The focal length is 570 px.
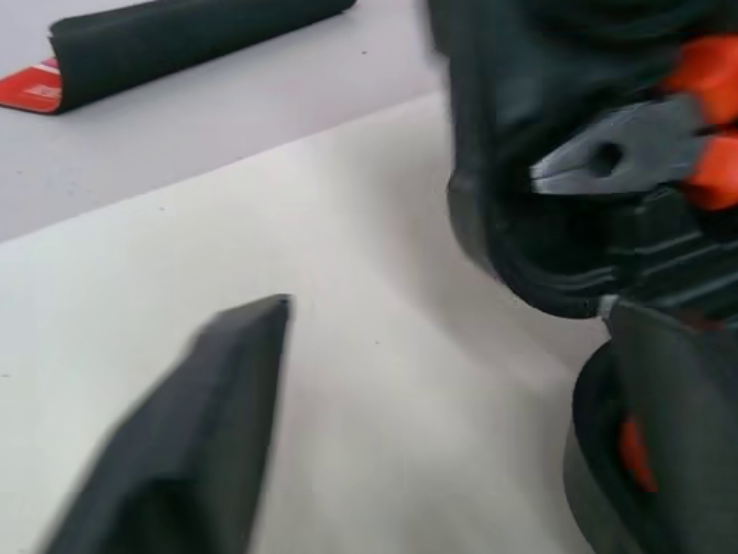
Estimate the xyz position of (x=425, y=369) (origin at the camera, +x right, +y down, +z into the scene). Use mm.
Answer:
(14, 23, 140)

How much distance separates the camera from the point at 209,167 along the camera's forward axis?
0.755ft

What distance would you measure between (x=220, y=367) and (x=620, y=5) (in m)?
0.086

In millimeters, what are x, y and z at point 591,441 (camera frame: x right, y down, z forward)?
(43, 32, 106)

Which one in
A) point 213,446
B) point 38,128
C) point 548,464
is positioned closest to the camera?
point 213,446

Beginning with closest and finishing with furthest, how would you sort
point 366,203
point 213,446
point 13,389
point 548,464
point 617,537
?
1. point 213,446
2. point 617,537
3. point 548,464
4. point 13,389
5. point 366,203

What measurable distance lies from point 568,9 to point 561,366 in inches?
3.21

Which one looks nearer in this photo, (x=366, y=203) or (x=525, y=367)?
(x=525, y=367)

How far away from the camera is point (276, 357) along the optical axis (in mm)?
101

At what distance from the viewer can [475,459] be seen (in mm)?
122

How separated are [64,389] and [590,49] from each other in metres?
0.148

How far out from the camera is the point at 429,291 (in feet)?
0.521

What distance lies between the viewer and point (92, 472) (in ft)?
0.214

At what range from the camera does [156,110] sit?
278 millimetres

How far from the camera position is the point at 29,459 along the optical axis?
0.137m

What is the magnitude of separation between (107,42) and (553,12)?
0.249 metres

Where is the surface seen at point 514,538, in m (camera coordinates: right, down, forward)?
(0.029, 0.053, 0.110)

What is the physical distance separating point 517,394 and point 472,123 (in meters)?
0.066

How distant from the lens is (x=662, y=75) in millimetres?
102

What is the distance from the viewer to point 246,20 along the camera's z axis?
0.315m

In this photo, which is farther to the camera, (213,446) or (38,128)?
(38,128)

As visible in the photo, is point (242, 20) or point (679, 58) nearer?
point (679, 58)
